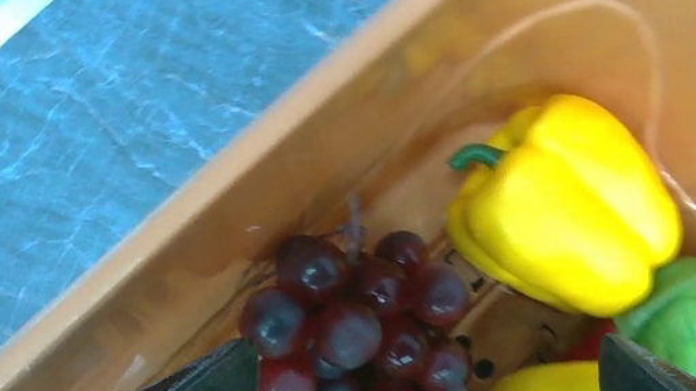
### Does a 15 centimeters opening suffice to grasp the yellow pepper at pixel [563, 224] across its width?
yes

